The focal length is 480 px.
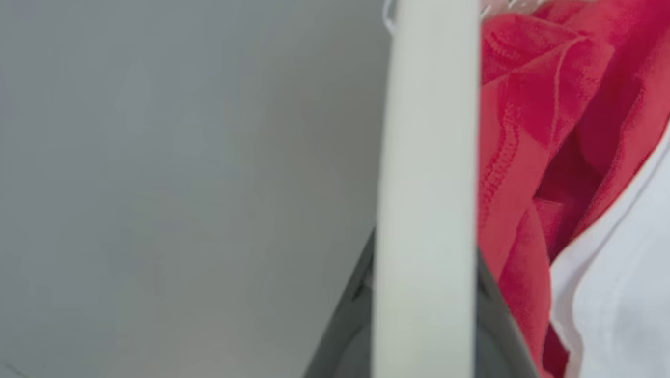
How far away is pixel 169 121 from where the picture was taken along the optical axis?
8.44 inches

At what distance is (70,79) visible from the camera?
215mm

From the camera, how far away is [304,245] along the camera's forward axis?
0.689 ft

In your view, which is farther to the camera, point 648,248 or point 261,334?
point 261,334

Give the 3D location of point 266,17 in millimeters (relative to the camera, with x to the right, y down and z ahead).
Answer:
(-30, -77, 222)

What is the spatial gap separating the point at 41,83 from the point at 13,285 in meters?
0.08

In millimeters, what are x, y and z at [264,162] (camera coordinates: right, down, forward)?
(-30, -11, 214)

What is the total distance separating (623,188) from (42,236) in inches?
8.48

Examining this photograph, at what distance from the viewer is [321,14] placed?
0.22 m

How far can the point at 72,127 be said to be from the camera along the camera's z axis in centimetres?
21.3

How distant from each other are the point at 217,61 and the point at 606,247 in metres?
0.17

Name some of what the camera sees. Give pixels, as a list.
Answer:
- basket handle [420, 160]

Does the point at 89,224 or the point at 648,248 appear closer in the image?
the point at 648,248

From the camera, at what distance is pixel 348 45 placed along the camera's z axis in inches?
8.72

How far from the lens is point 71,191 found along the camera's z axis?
20.9 cm

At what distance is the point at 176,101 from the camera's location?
21.6 centimetres

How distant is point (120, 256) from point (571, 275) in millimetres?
175
